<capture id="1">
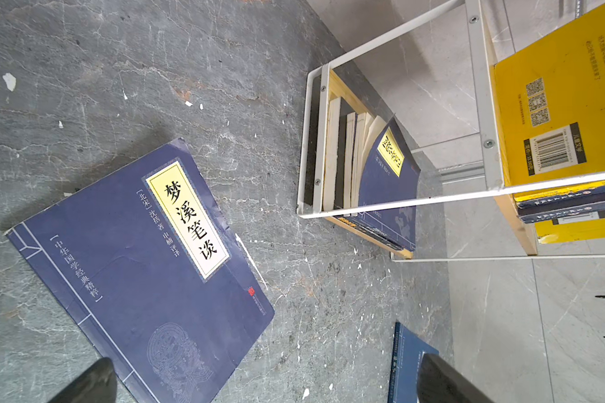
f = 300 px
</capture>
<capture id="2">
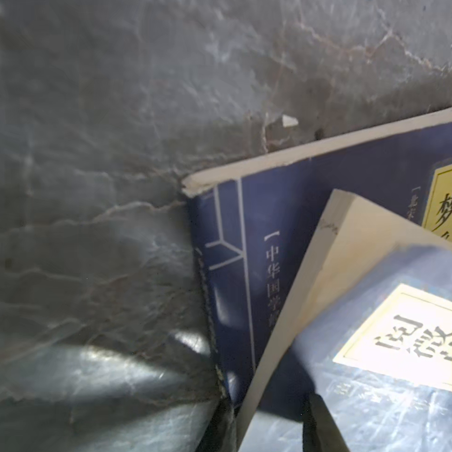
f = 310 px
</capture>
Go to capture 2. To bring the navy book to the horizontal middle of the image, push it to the left.
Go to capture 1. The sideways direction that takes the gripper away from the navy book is right.
